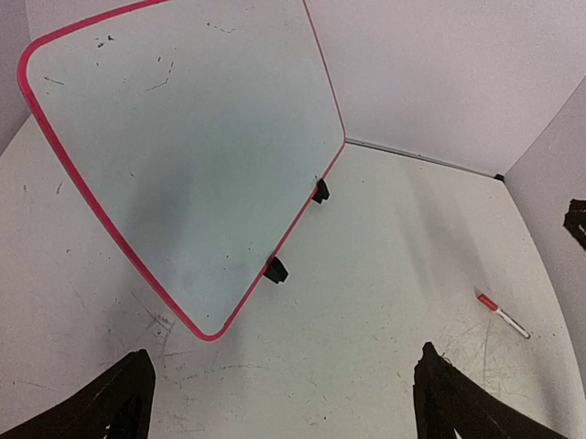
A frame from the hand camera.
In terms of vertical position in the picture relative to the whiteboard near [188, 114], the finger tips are further down.
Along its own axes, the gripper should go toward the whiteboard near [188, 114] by 0.084 metres to the left and 0.057 metres up.
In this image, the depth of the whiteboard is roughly 0.250 metres.
